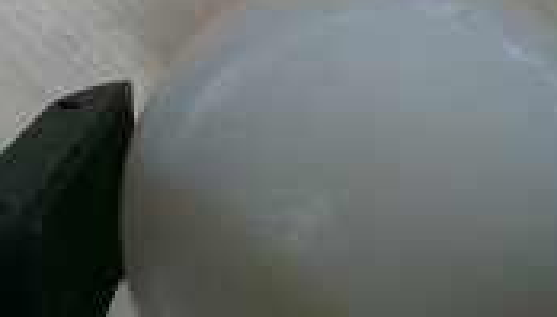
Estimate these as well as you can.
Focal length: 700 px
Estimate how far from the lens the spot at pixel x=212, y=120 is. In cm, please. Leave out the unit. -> 7.4
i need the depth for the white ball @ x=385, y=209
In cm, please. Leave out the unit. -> 7.4
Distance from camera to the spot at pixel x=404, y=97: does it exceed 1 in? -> yes
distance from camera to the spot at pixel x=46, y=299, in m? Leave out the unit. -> 0.070
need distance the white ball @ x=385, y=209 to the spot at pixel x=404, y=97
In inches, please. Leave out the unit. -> 0.5
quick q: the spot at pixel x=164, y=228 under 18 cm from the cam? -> yes
